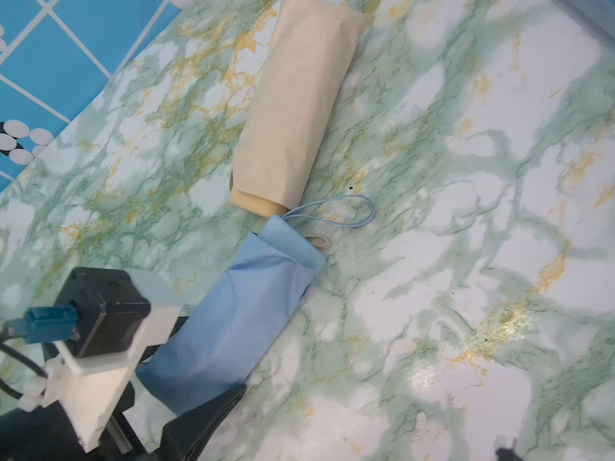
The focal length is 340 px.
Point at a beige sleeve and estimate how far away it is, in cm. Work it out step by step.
Position in the image: (317, 34)
Edges: (255, 92), (327, 120)
Size in the image = sqrt((327 - 255)^2 + (120 - 92)^2) = 77 px
Real size: about 6.4 cm
Depth = focal length * real size / size in the image = 340 * 6.4 / 77 = 28.3 cm
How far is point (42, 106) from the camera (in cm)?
44.4
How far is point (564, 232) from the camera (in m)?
0.228
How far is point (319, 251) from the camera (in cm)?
28.1
